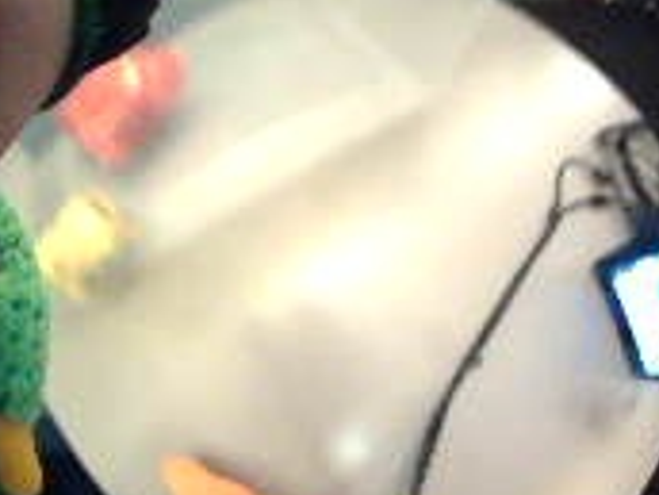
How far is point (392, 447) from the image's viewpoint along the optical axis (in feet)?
0.625

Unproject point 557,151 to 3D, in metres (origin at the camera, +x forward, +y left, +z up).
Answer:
(0.256, -0.229, 0.105)

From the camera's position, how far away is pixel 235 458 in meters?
0.195

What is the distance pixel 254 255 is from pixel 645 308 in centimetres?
33.0

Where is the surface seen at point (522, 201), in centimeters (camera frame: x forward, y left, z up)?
(24.1, -16.9, 4.4)

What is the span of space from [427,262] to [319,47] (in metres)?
0.202

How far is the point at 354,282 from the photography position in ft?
0.760

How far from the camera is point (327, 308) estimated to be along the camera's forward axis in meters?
0.227

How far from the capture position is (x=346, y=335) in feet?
0.721

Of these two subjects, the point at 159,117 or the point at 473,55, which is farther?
the point at 473,55

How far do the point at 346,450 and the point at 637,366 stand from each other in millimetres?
273

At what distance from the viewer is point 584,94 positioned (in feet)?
0.918

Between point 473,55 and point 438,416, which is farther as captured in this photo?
point 473,55

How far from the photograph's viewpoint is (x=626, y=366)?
186 millimetres

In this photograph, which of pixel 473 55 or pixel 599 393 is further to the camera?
pixel 473 55

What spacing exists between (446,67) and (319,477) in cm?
33.3

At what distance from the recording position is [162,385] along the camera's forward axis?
21.9 centimetres

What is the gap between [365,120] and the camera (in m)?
0.234

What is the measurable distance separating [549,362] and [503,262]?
9.3cm

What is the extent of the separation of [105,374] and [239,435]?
0.143m

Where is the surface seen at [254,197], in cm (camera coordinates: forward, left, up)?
(25.9, 6.3, 4.2)
